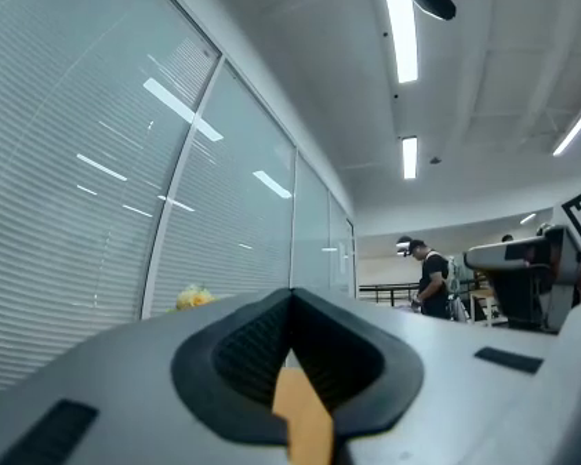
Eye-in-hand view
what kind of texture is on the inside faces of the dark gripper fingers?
a fine ridged, grid-like texture
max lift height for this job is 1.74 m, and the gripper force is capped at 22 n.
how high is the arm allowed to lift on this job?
the max lift height is 1.74 m.
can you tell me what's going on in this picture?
a dark gripper is holding an orange-tan object over a pale grey surface in a large room, with glass panels on one side and someone in dark clothes standing in the background.
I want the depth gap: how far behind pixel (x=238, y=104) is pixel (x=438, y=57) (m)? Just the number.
0.59
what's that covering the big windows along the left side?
those are horizontal window blinds behind the glass.
